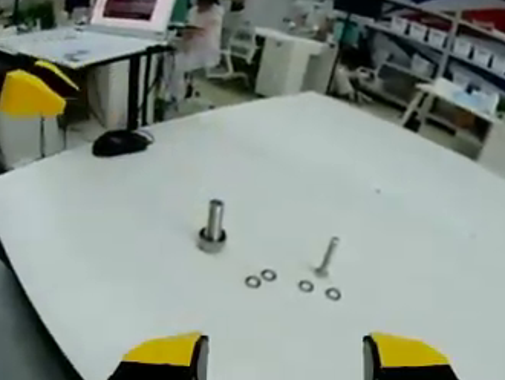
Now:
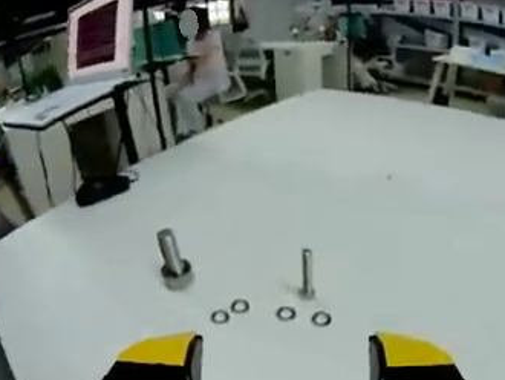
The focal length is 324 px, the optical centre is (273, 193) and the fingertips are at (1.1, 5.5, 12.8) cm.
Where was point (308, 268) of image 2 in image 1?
[331, 253]
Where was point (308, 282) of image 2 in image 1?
[326, 264]
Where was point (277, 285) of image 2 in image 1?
[299, 263]
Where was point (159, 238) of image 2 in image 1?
[210, 206]
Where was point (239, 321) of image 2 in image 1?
[266, 288]
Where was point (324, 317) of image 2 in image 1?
[335, 293]
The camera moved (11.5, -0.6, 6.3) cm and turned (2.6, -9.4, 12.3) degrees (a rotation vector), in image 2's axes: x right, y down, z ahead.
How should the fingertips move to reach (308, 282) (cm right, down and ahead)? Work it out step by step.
In image 1: (326, 264)
Lens distortion: small
Without the rotation = (326, 264) rotated by (-2.6, 9.4, -12.3) degrees = (400, 264)
Parallax in x = 400 - 308 = 92 px
Pixels from centre = 400 - 273 = 127 px
Depth = (focal length * move right - pixels from centre * move ahead) / parallax = (324 * 11.5 - 127 * 6.3) / 92 = (3726 - 800.1) / 92 = 2925.9 / 92 = 31.8 cm
Right of the camera ~ 3.5 cm
Down from the camera ~ 9.0 cm
Offset = (right, down, depth) - fingertips = (3.5, 9.0, 31.8) - (1.1, 5.5, 12.8) = (2.4, 3.5, 19.0) cm
Would the fingertips close on that exact spot? no
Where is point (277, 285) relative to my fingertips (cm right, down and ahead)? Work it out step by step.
In image 1: (299, 263)
Lens distortion: small
Without the rotation = (299, 263) rotated by (-2.6, 9.4, -12.3) degrees = (371, 268)
Parallax in x = 371 - 277 = 94 px
Pixels from centre = 371 - 273 = 98 px
Depth = (focal length * move right - pixels from centre * move ahead) / parallax = (324 * 11.5 - 98 * 6.3) / 94 = (3726 - 617.4) / 94 = 3108.6 / 94 = 33.1 cm
Right of the camera ~ 0.5 cm
Down from the camera ~ 9.7 cm
Offset = (right, down, depth) - fingertips = (0.5, 9.7, 33.1) - (1.1, 5.5, 12.8) = (-0.6, 4.2, 20.3) cm
Would the fingertips close on that exact spot? no
